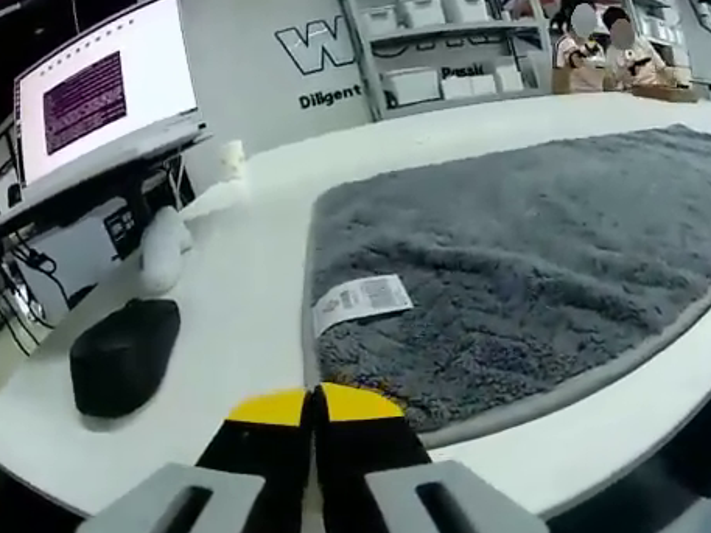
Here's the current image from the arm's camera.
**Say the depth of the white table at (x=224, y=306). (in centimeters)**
20.9 centimeters

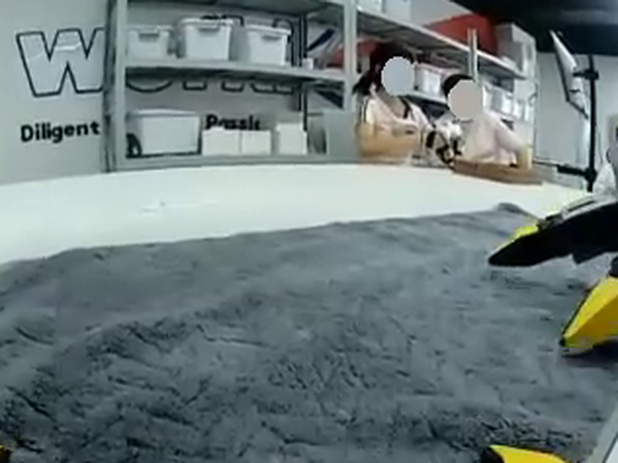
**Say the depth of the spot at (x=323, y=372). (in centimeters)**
16.4 centimeters

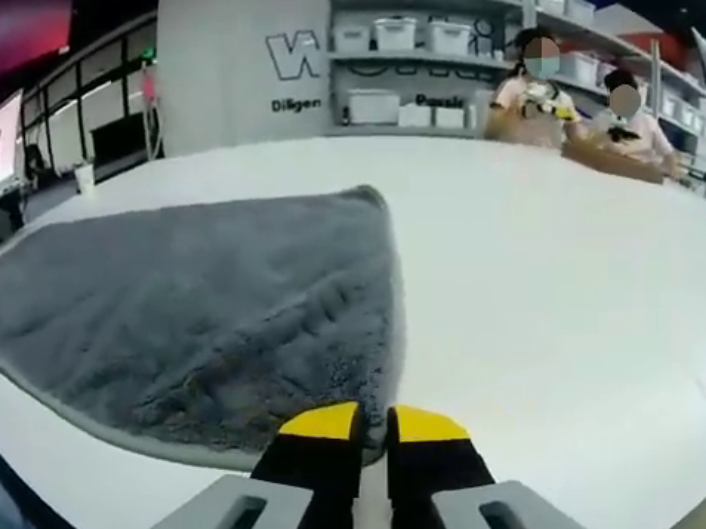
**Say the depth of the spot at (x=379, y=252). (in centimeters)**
24.1 centimeters

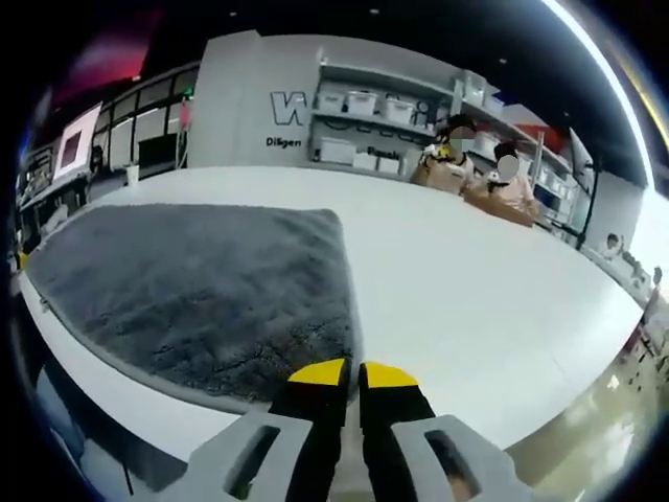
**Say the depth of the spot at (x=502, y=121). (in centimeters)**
189.3 centimeters

